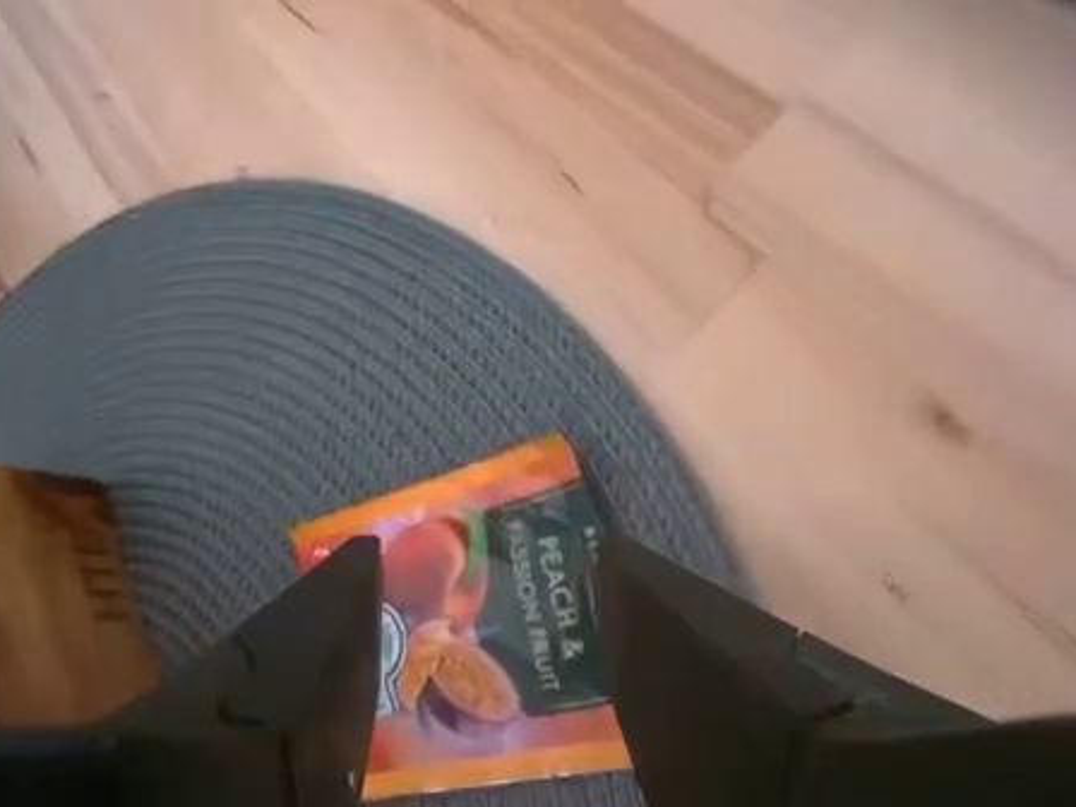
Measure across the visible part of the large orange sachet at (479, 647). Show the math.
Actual span ≈ 6.4 cm
Edges: (431, 481), (517, 778)
Span in pixels = sqrt((517 - 431)^2 + (778 - 481)^2) = 309 px
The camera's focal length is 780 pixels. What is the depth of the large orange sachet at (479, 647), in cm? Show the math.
Depth = focal length * actual span / span in pixels = 780 * 6.4 / 309 = 16.2 cm
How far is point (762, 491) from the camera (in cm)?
14.4
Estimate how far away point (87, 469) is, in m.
0.247
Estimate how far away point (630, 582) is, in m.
0.093
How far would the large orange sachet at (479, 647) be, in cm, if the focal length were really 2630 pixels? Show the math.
Depth = focal length * actual span / span in pixels = 2630 * 6.4 / 309 = 54.5 cm
